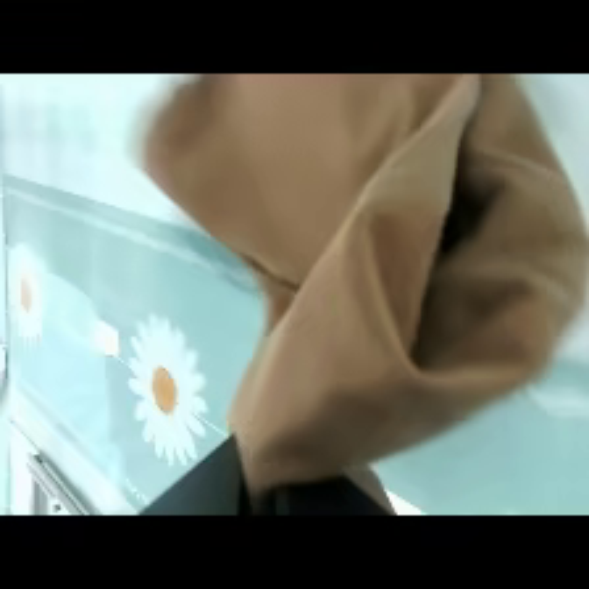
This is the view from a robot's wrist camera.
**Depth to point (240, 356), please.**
Approximately 16 inches

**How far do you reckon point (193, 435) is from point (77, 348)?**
Approximately 9 inches

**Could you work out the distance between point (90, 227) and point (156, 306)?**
Approximately 5 inches

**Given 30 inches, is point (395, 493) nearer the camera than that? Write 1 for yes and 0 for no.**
1

